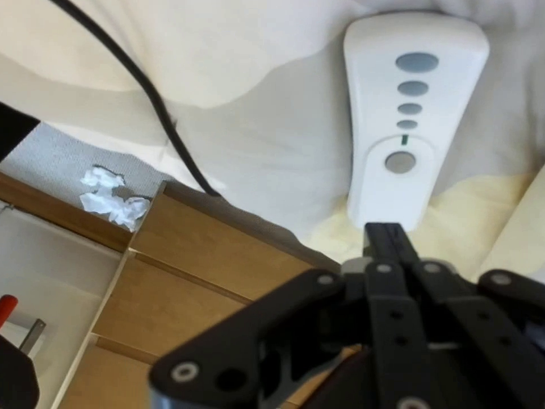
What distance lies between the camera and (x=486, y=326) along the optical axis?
0.089 metres

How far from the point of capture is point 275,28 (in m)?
0.176

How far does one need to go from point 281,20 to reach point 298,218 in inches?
5.03

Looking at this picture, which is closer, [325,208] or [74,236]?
[325,208]

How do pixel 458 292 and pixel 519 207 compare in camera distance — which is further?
pixel 519 207

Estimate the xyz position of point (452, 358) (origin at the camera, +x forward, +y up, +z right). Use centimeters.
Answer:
(8.8, -3.4, 3.9)

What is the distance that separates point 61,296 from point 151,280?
50.2cm

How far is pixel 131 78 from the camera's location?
0.203m

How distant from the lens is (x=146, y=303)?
3.253 ft

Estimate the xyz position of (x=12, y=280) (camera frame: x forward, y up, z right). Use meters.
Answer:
(1.317, -0.227, -0.773)

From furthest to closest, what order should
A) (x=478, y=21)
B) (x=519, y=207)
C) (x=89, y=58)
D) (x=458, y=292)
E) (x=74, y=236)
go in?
(x=74, y=236) > (x=519, y=207) > (x=89, y=58) > (x=478, y=21) > (x=458, y=292)

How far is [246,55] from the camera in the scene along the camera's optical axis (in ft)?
0.612

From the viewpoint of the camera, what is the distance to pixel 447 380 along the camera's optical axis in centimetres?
8.2

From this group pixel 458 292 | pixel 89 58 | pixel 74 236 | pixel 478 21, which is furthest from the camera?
pixel 74 236

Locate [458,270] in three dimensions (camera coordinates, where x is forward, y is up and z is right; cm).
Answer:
(27.3, -4.5, 12.6)

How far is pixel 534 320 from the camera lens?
10.3 cm

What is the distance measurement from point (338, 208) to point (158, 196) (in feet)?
3.347

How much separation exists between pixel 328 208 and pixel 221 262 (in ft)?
3.066

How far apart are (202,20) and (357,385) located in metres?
0.153

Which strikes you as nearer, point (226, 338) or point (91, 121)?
point (226, 338)

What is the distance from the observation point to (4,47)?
200mm

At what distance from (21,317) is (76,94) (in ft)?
4.253

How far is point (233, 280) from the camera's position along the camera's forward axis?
1.144 meters
